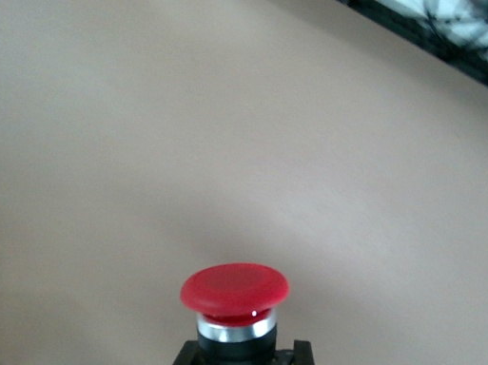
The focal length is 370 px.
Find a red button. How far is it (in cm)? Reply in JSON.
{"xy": [236, 294], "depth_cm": 12.7}
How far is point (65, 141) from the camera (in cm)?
45.3
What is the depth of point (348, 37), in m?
0.421
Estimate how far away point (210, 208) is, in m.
0.439
